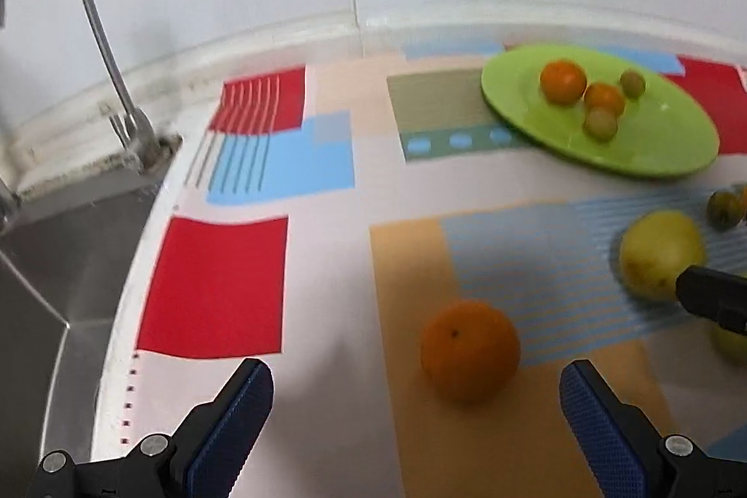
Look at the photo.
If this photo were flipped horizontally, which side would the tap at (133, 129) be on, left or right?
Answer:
Right
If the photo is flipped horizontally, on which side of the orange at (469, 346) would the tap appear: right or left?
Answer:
Right
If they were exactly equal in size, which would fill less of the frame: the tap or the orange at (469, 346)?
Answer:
The tap
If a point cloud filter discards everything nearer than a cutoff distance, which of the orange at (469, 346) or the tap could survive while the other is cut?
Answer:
The tap
